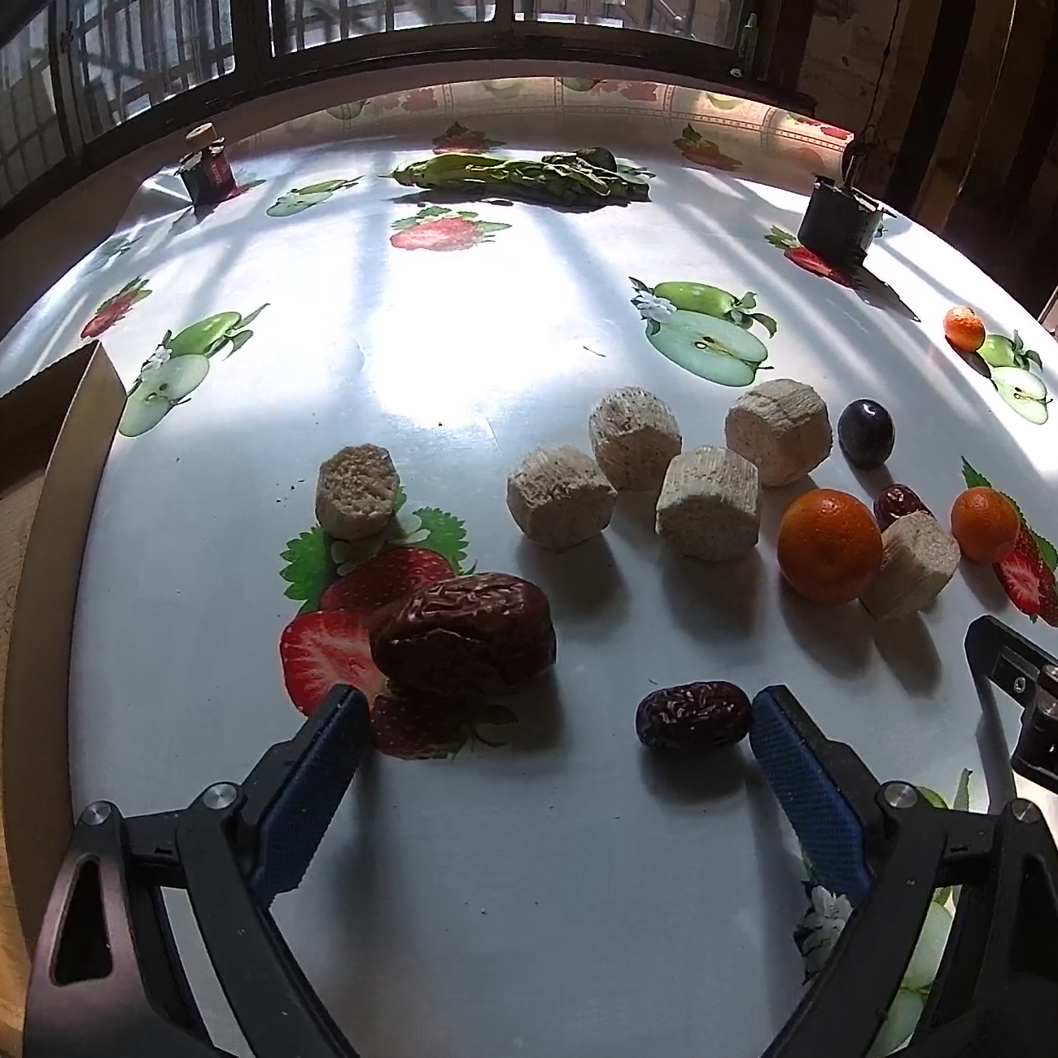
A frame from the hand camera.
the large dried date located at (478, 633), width Roughly 2.7 cm.
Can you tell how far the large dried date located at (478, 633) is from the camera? Roughly 10.5 cm.
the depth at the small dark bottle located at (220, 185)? Roughly 34.3 cm.
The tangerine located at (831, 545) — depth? Roughly 12.4 cm.
